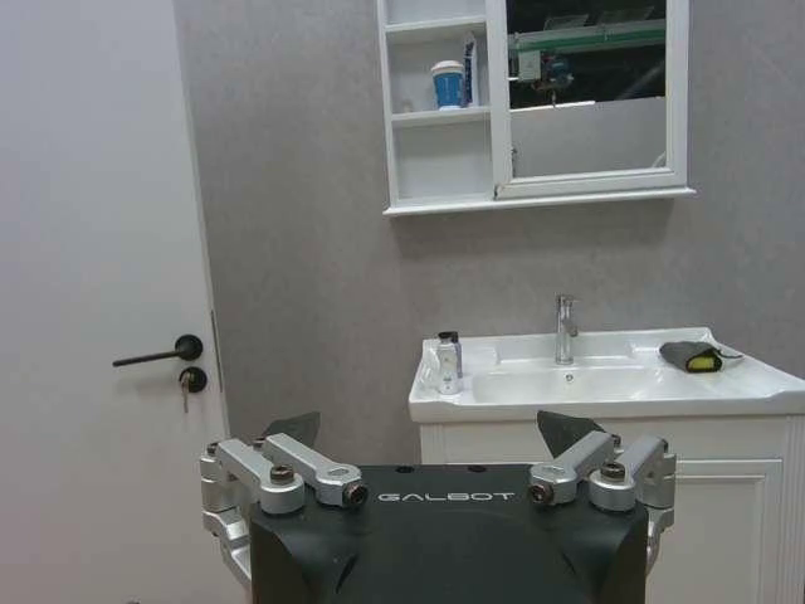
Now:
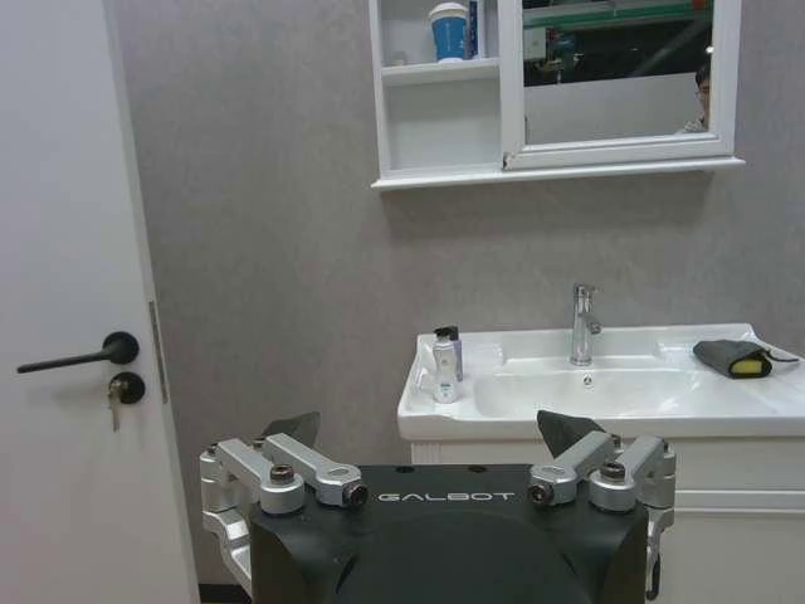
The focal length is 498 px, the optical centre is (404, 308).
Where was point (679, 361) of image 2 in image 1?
[647, 360]
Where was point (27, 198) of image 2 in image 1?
[118, 230]
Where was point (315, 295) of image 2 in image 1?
[334, 305]
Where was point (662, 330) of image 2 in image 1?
[633, 333]
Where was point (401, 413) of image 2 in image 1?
[412, 400]
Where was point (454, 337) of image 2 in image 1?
[455, 340]
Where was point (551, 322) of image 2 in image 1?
[538, 328]
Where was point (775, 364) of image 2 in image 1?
[725, 360]
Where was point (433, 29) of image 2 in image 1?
[434, 82]
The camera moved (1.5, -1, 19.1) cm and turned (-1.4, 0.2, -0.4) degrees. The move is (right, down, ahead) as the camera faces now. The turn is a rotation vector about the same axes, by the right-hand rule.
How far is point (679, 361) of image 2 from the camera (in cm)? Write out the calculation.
Match in image 1: (647, 360)
Lens distortion: small
With the camera's turn undone = (647, 360) rotated by (1.4, -0.2, 0.4) degrees = (644, 349)
Parallax in x = 644 - 679 = -35 px
Pixels from centre = 644 - 404 = 240 px
Depth = (focal length * move right - pixels from centre * move ahead) / parallax = (498 * 1.5 - 240 * 19.1) / (-35) = (747 - 4584) / (-35) = -3837 / (-35) = 109.6 cm
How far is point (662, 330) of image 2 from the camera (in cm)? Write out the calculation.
Match in image 1: (633, 333)
Lens distortion: small
With the camera's turn undone = (633, 333) rotated by (1.4, -0.2, 0.4) degrees = (631, 322)
Parallax in x = 631 - 662 = -31 px
Pixels from centre = 631 - 404 = 227 px
Depth = (focal length * move right - pixels from centre * move ahead) / parallax = (498 * 1.5 - 227 * 19.1) / (-31) = (747 - 4335.7) / (-31) = -3588.7 / (-31) = 115.8 cm
